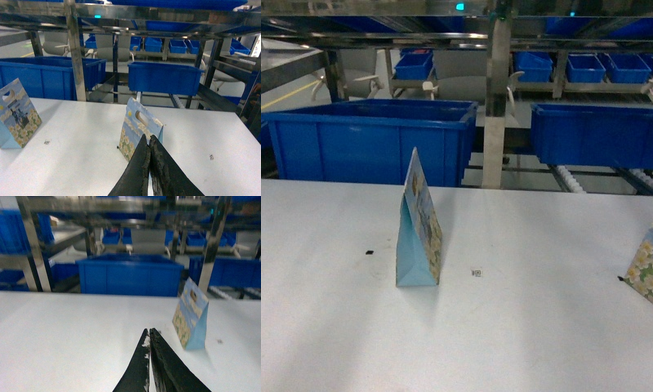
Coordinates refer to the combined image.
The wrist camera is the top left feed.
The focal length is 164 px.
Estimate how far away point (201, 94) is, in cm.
109.8
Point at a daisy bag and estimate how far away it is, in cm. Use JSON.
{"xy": [138, 128], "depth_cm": 37.3}
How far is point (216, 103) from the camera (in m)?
0.911
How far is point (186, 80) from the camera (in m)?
1.018
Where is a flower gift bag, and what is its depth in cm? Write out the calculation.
Pixel: (18, 112)
Endpoints: (21, 82), (21, 147)
Apparent size = 147 - 82 = 65 px
Physical size ~ 18.4 cm
Depth = focal length * physical size / apparent size = 164 * 18.4 / 65 = 46.4 cm
